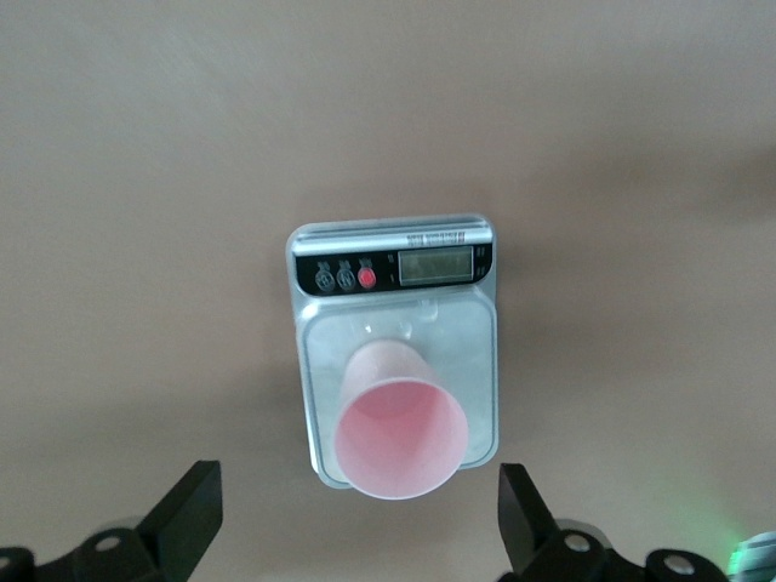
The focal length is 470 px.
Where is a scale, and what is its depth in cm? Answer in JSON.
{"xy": [408, 281], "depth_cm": 33.2}
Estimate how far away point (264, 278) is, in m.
0.339
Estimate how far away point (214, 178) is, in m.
0.313
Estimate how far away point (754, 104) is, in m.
0.356
